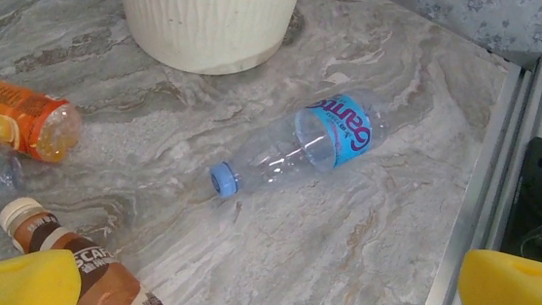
Q1. In this wrist-cam shot, is the brown bottle at (92, 293) on the left or the right side of the fingers? Answer in a sentence.
A1. I'm going with left.

Q2. How far forward is the brown bottle at (92, 293), measured from the fingertips along where the gripper points in mm? Tell me briefly.
A2. The brown bottle at (92, 293): 117 mm.

Q3. As viewed from the wrist camera, by how much is the brown bottle at (92, 293) above or below the gripper's line in mm? Answer in a sentence.
A3. Nudge it 145 mm down.

